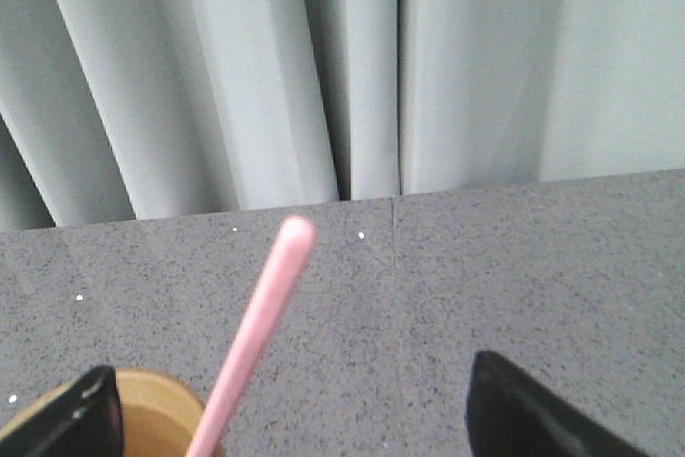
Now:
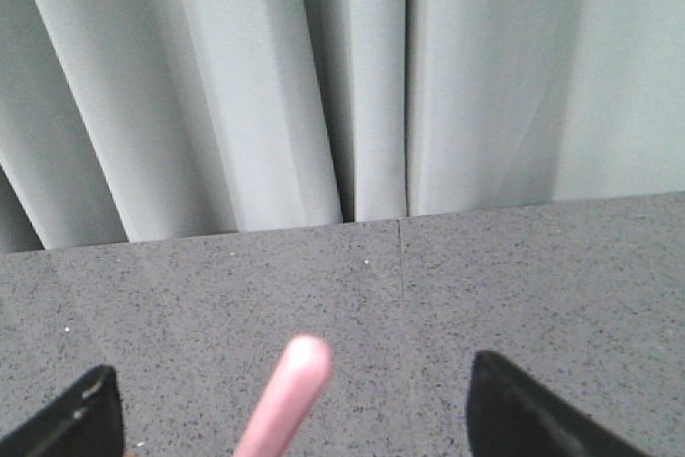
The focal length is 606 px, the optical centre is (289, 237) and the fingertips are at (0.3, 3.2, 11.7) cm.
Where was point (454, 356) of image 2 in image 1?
[440, 317]
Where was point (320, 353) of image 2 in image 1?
[309, 228]
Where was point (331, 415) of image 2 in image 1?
[326, 369]
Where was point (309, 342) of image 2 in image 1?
[299, 221]
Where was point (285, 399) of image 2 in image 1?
[276, 275]
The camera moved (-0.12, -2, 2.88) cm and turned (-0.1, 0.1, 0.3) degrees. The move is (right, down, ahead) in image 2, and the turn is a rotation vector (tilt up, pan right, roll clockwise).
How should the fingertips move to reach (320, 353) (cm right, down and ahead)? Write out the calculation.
In image 1: (309, 228)
Lens distortion: small
Corrected for the turn = (309, 228) rotated by (0.1, -0.1, -0.3) degrees = (308, 227)
Disparity in y = 227 - 353 = -126 px
Pixels from centre = 227 - 237 = -10 px
Depth = (focal length * move down - pixels from centre * move ahead) / disparity = (606 * (-2) - (-10) * 2.88) / (-126) = (-1212 - (-28.8)) / (-126) = -1183.2 / (-126) = 9.4 cm
Right of the camera = (x - centre x) * depth / focal length = (320 - 289) * 9.4 / 606 = 0.5 cm
Down from the camera = (y - centre y) * depth / focal length = (353 - 237) * 9.4 / 606 = 1.8 cm
From the fingertips = (right, down, depth) - fingertips = (0.5, 1.8, 9.4) - (0.3, 3.2, 11.7) = (0.2, -1.4, -2.3) cm
Between the fingers? no
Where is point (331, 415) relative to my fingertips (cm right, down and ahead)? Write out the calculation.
In image 1: (326, 369)
Lens distortion: small
Corrected for the turn = (326, 369) rotated by (0.1, -0.1, -0.3) degrees = (326, 368)
Disparity in y = 368 - 415 = -47 px
Pixels from centre = 368 - 237 = 131 px
Depth = (focal length * move down - pixels from centre * move ahead) / disparity = (606 * (-2) - 131 * 2.88) / (-47) = (-1212 - 377.28) / (-47) = -1589.28 / (-47) = 33.8 cm
Right of the camera = (x - centre x) * depth / focal length = (331 - 289) * 33.8 / 606 = 2.3 cm
Down from the camera = (y - centre y) * depth / focal length = (415 - 237) * 33.8 / 606 = 9.9 cm
From the fingertips = (right, down, depth) - fingertips = (2.3, 9.9, 33.8) - (0.3, 3.2, 11.7) = (2.0, 6.7, 22.1) cm
Between the fingers? no
